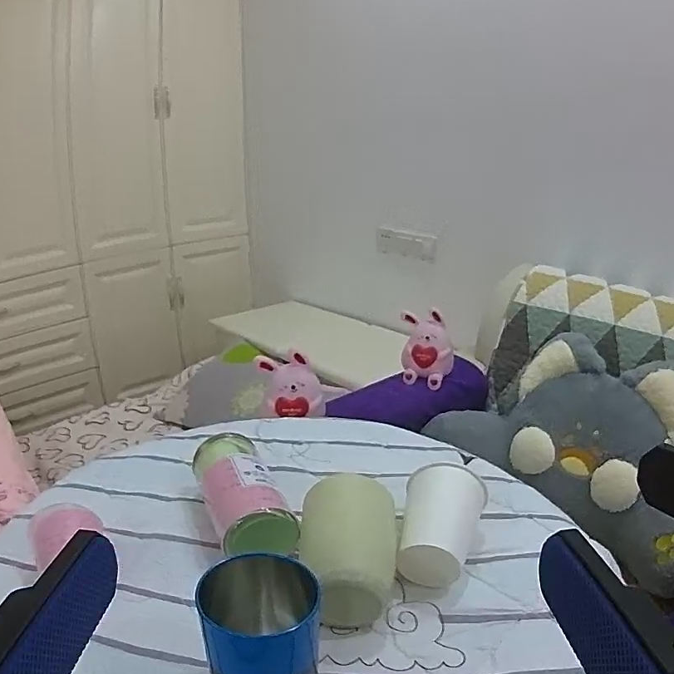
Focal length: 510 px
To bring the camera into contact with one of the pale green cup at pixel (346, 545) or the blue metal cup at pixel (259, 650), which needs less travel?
The blue metal cup
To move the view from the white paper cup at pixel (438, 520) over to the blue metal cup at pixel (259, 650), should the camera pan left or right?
Left
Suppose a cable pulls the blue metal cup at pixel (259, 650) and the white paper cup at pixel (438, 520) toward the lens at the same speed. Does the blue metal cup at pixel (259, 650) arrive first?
Yes
